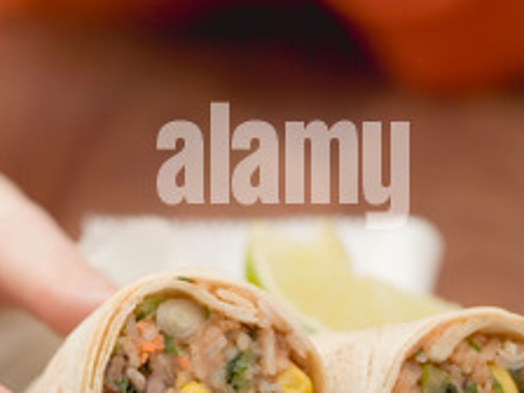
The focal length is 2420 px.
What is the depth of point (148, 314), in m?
0.58
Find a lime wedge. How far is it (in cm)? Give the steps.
Pixel: (328, 281)
Edges: (246, 249), (447, 309)
Apparent size = √((447 - 246)² + (309 - 249)²) = 210 px
Physical size ≈ 6.2 cm
Depth = focal length × physical size / apparent size = 2420 × 6.2 / 210 = 71.4 cm
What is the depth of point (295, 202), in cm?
94.4
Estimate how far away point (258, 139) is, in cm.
102.4
